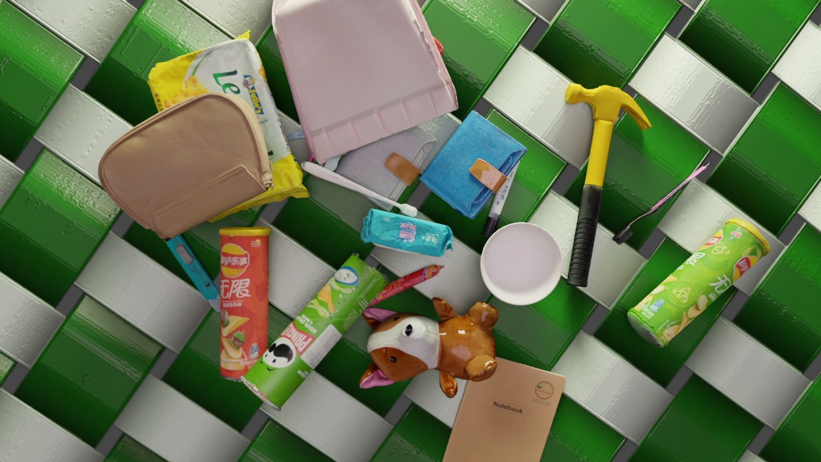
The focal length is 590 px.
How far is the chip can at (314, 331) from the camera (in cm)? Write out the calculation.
Opposite edges: (372, 266), (257, 397)
Actual size parallel to the image plane: about 24.5 cm
Size in pixels = sqrt((372 - 257)^2 + (397 - 266)^2) = 174 px
Distance from the camera = focal length * actual size / size in pixels = 590 * 24.5 / 174 = 83.1 cm
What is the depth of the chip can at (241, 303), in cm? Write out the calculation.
Opposite edges: (240, 227), (240, 379)
Actual size parallel to the image plane: about 22.1 cm
Size in pixels = 379 - 227 = 152 px
Distance from the camera = focal length * actual size / size in pixels = 590 * 22.1 / 152 = 85.8 cm
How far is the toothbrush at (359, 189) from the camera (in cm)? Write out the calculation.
Opposite edges: (300, 164), (417, 213)
Actual size parallel to the image plane: about 18.2 cm
Size in pixels = sqrt((417 - 300)^2 + (213 - 164)^2) = 127 px
Distance from the camera = focal length * actual size / size in pixels = 590 * 18.2 / 127 = 84.6 cm
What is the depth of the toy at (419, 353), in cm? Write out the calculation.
Opposite edges: (367, 348), (495, 348)
Actual size parallel to the image plane: about 18.4 cm
Size in pixels = 495 - 367 = 128 px
Distance from the camera = focal length * actual size / size in pixels = 590 * 18.4 / 128 = 84.8 cm
